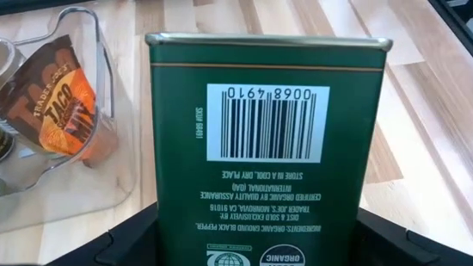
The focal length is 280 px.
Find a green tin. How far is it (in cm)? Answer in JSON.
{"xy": [267, 98], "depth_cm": 6.4}
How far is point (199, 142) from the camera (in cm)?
6.8
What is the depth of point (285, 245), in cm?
7.8
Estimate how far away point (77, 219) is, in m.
0.269
